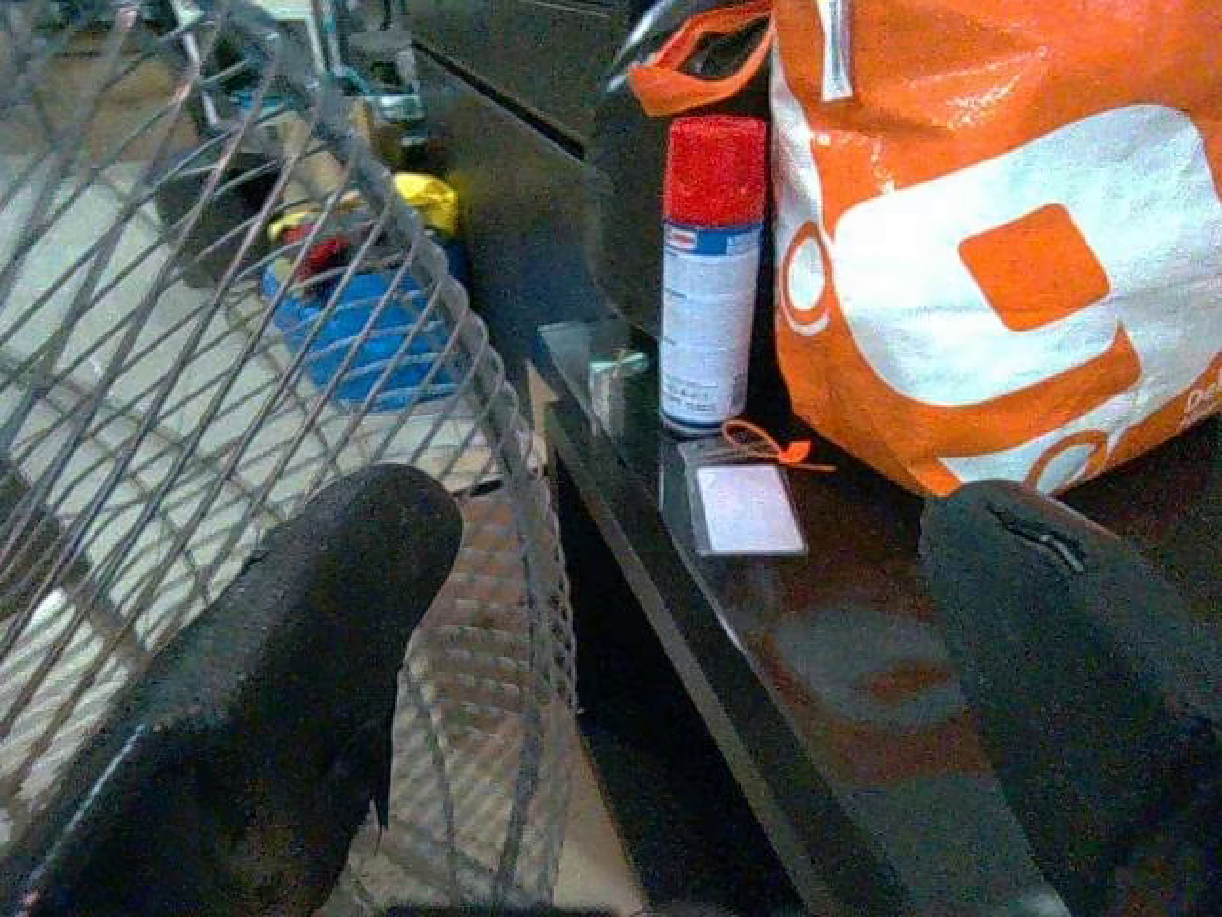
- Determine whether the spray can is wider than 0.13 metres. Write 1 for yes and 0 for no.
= 0
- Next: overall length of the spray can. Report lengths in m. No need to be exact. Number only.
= 0.19
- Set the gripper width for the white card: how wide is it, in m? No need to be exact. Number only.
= 0.05
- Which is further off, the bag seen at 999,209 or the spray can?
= spray can
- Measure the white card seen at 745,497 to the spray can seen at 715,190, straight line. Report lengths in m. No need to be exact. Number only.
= 0.18
